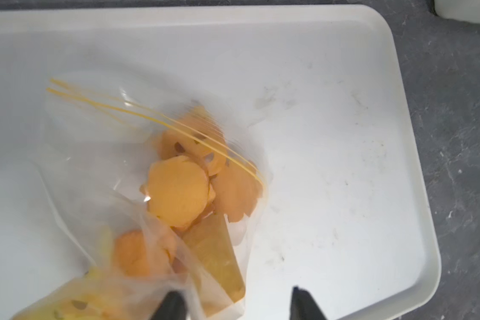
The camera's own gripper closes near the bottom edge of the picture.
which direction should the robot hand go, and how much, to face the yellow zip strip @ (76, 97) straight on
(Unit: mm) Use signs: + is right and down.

[-114, -24]

